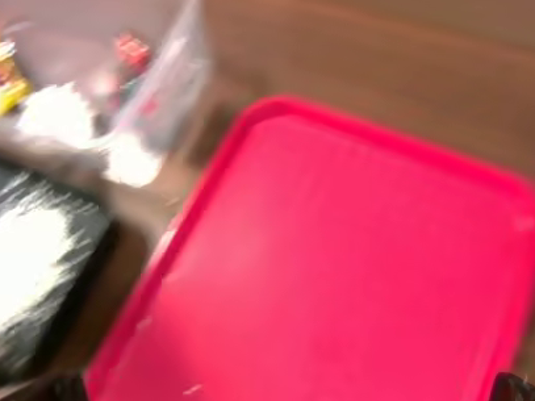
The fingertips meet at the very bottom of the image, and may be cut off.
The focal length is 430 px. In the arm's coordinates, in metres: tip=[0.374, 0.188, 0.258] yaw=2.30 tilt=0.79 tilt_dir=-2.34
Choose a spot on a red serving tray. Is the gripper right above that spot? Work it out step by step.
Red serving tray: at (312, 342)
Spot straight below the gripper: (307, 394)
Offset right in the picture ≈ 0.003 m
Offset up in the picture ≈ 0.041 m
Picture right, in the arm's axes = (cos(yaw), sin(yaw)) = (cos(2.30), sin(2.30)) = (-0.666, 0.746)
Picture up, in the arm's axes = (-sin(yaw), cos(yaw)) = (-0.746, -0.666)
Move = offset right * picture right + offset up * picture up = 0.003 * (-0.666, 0.746) + 0.041 * (-0.746, -0.666) = (-0.033, -0.025) m
New position = tip + move = (0.374, 0.188) + (-0.033, -0.025) = (0.341, 0.163) m
Length of the move = sqrt((-0.033)^2 + (-0.025)^2) = 0.041 m
Lined up (within 0.02 m)? 0.041 >= 0.02, so no
